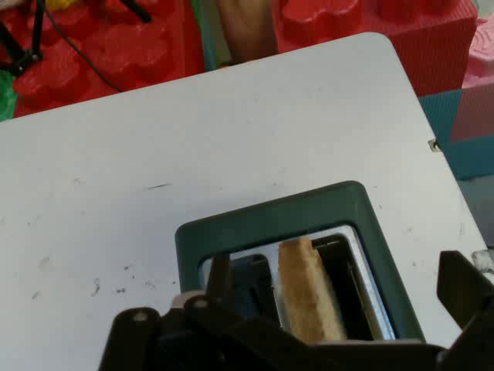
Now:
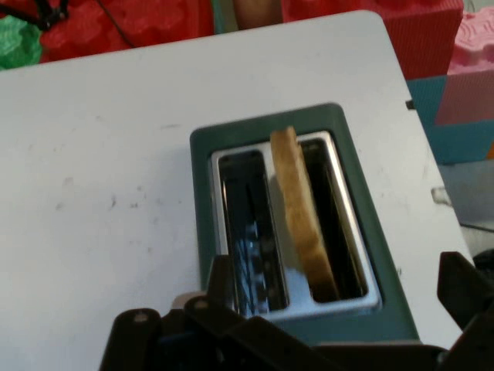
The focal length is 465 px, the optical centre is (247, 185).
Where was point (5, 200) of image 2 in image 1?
out of view
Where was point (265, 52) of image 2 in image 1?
[261, 89]
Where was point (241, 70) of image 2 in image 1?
[236, 113]
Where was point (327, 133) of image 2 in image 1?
[349, 226]
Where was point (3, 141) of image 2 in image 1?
out of view
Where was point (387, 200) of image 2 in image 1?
[420, 269]
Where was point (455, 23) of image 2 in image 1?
[468, 33]
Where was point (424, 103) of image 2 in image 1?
[437, 120]
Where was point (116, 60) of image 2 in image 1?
[95, 109]
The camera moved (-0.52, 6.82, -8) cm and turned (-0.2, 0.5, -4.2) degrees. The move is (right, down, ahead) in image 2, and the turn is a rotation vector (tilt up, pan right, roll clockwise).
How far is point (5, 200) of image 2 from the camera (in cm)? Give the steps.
Match in image 1: out of view, so can't triangulate
Depth ≈ 58.1 cm
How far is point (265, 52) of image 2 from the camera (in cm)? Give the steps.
Match in image 1: (261, 89)
Lens distortion: small
Without the rotation = (261, 89) rotated by (0.2, -0.5, 4.2) degrees = (264, 88)
Disparity in y = 88 - 52 = 36 px
Pixels from centre = 88 - 185 = -97 px
Depth = (focal length × move down - pixels from centre × move ahead) / disparity = (465 × 6.82 - (-97) × (-8)) / 36 = (3171.3 - 776) / 36 = 2395.3 / 36 = 66.5 cm
